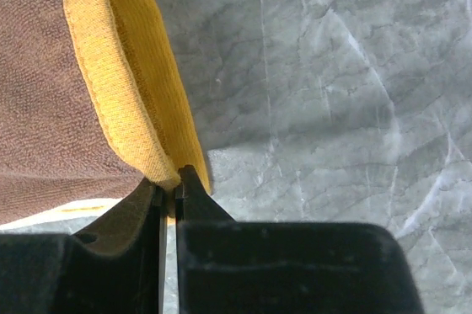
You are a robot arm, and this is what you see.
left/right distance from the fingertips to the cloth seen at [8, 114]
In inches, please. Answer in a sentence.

Lining my fingers up with the cloth takes a sideways move of 2.8 inches left.

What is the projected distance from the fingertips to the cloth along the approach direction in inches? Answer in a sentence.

Measured along the approach axis, the fingertips are short of the cloth by 0.8 inches.

